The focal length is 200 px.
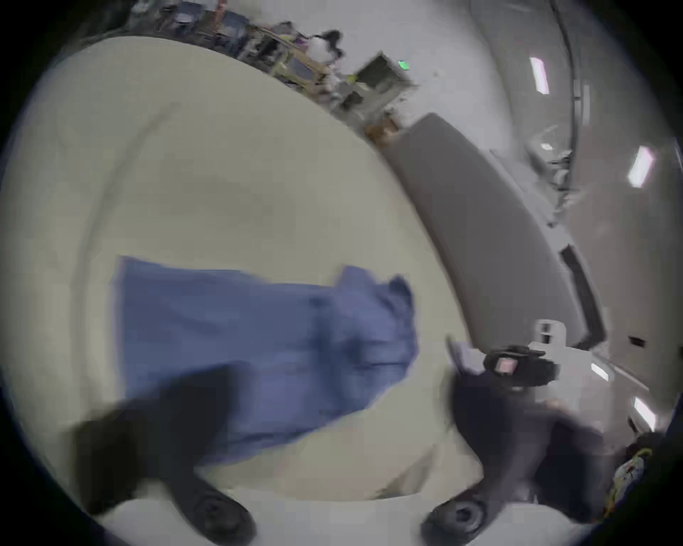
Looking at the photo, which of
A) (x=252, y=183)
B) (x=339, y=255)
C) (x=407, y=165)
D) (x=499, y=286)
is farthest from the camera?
(x=407, y=165)

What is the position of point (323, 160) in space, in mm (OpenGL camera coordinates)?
(-52, 318, -506)

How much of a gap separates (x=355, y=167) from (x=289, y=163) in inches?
14.87

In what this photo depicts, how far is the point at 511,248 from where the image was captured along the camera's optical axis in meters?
0.64

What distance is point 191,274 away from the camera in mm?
151

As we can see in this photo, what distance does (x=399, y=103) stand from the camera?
15.395ft

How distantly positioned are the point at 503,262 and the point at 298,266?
32.22 inches

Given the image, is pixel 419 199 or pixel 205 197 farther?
pixel 419 199

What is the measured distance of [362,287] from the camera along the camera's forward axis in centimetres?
33.7

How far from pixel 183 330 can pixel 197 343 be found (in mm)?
16

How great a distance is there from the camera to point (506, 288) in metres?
0.63

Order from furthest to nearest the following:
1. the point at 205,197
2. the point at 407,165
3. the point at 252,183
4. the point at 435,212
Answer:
the point at 407,165
the point at 435,212
the point at 252,183
the point at 205,197

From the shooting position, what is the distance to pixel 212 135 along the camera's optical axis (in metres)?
0.25

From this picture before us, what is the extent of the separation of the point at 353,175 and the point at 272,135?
0.31 meters

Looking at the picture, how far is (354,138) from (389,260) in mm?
902

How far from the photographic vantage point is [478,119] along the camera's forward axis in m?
4.97

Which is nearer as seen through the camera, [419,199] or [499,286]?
[499,286]

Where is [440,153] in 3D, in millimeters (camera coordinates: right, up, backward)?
(569, 693, -942)

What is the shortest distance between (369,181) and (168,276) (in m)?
0.72

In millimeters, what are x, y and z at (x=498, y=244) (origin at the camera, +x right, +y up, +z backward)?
(658, 123, -678)

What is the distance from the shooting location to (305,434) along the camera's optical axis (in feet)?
0.54

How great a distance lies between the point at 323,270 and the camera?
0.991 feet

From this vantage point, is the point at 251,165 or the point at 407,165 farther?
the point at 407,165
